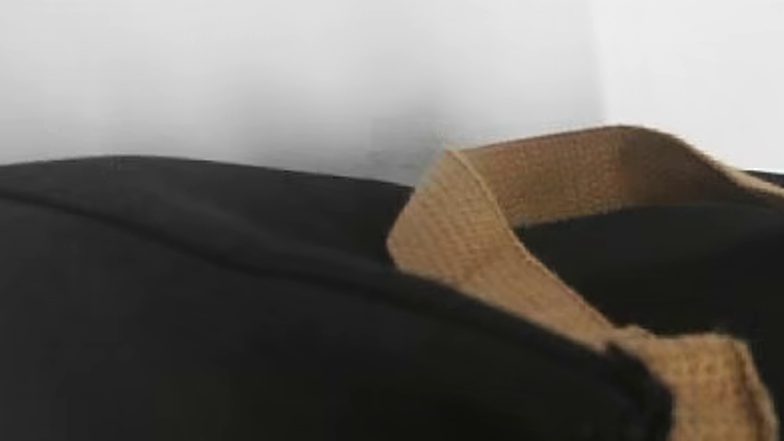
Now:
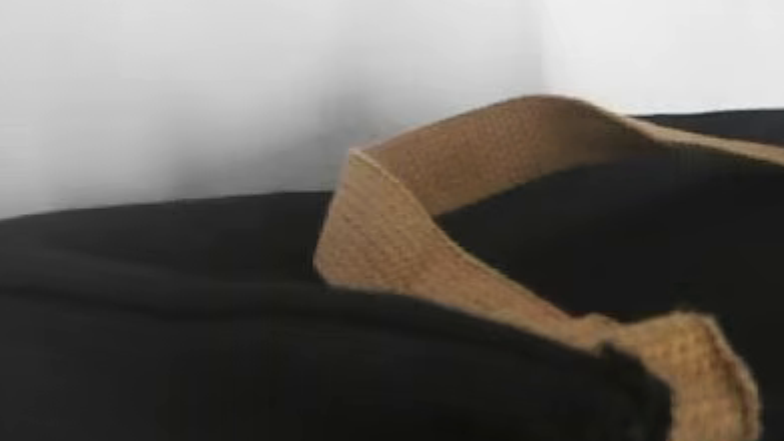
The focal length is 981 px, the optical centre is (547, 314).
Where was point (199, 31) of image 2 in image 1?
[244, 51]
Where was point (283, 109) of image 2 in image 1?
[326, 126]
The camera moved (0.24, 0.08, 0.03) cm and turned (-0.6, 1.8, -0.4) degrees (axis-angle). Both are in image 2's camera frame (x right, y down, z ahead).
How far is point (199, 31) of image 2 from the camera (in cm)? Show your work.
Match in image 1: (244, 51)
Lens distortion: small
Without the rotation = (244, 51) rotated by (0.6, -1.8, 0.4) degrees = (211, 35)
Shift in x = 211 - 199 = 12 px
Pixels from centre = 211 - 547 = -336 px
Depth = (focal length * move right - pixels from centre * move ahead) / shift = (981 * 0.24 - (-336) * 0.03) / 12 = (235.44 - (-10.08)) / 12 = 245.52 / 12 = 20.5 cm
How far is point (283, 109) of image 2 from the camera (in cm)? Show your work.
Match in image 1: (326, 126)
Lens distortion: small
Without the rotation = (326, 126) rotated by (0.6, -1.8, 0.4) degrees = (294, 112)
Shift in x = 294 - 283 = 11 px
Pixels from centre = 294 - 547 = -253 px
Depth = (focal length * move right - pixels from centre * move ahead) / shift = (981 * 0.24 - (-253) * 0.03) / 11 = (235.44 - (-7.59)) / 11 = 243.03 / 11 = 22.1 cm
